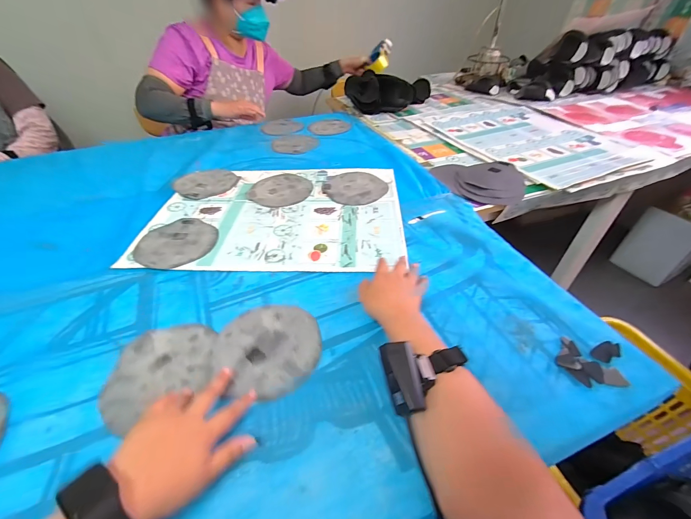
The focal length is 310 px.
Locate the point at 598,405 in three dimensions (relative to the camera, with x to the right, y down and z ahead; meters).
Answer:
(0.304, 0.176, 0.371)

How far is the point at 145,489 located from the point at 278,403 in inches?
5.79

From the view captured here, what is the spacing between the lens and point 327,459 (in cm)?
32.9

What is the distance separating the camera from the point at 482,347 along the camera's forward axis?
1.392 feet

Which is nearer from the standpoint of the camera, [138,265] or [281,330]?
[281,330]

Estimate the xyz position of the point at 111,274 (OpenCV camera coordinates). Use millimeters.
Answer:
(-426, 26, 562)

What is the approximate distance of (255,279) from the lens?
1.770 ft

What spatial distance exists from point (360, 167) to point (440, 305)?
20.39 inches

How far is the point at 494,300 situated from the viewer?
490mm

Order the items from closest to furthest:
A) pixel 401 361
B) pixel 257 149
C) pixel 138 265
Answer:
pixel 401 361 → pixel 138 265 → pixel 257 149

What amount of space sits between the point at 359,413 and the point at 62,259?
2.135 feet

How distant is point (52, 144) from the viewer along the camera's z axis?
1274mm

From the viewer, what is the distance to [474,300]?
1.612ft

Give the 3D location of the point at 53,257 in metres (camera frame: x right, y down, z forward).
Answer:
(-0.580, -0.004, 0.614)

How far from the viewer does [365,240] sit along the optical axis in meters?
0.607

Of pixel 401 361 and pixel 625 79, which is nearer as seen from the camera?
pixel 401 361

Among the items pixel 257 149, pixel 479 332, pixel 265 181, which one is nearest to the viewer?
pixel 479 332

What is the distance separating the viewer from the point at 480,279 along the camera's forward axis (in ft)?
1.722

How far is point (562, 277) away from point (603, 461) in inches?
23.27

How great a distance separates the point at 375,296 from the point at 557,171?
0.689 m

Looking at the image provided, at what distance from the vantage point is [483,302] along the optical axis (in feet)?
1.598

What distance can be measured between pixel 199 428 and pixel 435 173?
2.531 ft

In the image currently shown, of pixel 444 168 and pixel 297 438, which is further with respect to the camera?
pixel 444 168
